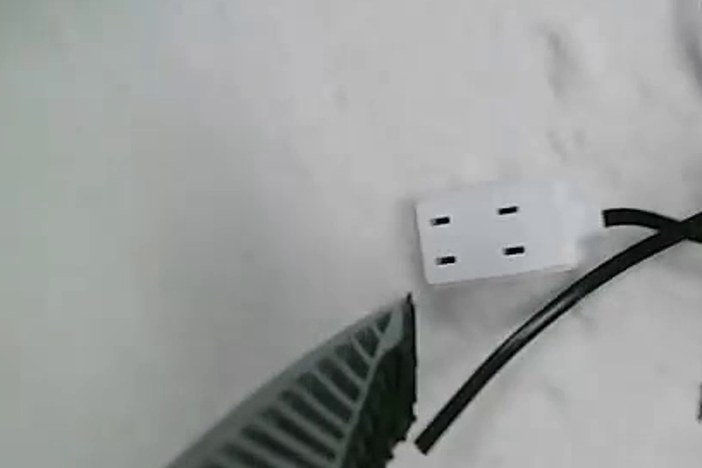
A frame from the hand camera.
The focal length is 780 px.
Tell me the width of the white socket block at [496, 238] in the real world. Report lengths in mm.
Something like 27 millimeters.
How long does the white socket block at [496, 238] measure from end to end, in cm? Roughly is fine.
Approximately 6 centimeters.
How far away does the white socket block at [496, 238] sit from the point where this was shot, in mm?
Maybe 228 millimeters.
